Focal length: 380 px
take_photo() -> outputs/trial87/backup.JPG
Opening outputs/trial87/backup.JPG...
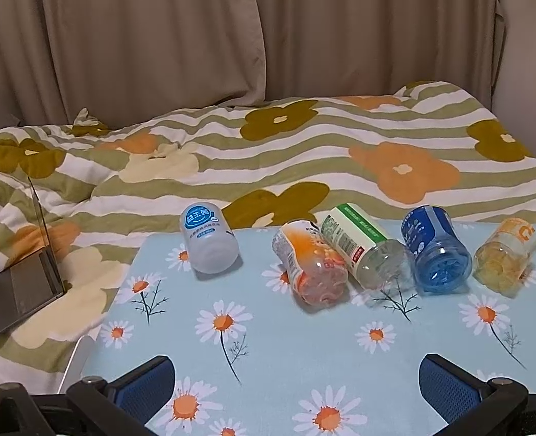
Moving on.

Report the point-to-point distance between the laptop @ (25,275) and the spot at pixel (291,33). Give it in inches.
49.1 in
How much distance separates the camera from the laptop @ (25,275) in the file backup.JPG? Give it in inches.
31.2 in
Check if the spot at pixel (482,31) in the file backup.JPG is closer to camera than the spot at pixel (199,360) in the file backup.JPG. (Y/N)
N
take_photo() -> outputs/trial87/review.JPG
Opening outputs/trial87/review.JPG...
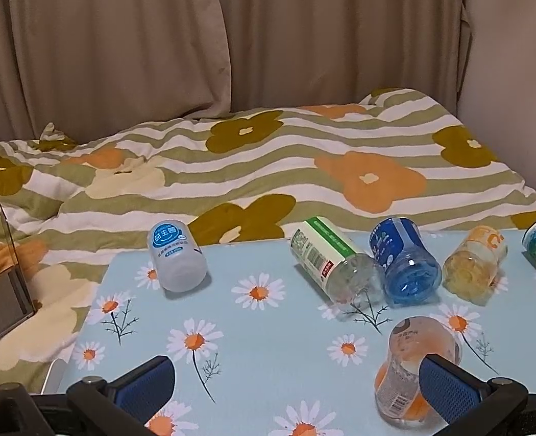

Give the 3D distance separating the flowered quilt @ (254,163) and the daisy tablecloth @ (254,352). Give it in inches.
29.1 in
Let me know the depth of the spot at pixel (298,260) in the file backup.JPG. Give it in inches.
15.0 in
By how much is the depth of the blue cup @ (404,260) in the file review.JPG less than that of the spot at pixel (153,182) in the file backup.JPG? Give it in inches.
24.7 in
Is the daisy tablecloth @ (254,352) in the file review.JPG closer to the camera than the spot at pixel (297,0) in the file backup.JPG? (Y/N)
Y
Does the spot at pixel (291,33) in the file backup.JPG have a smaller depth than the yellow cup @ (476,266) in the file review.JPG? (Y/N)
N
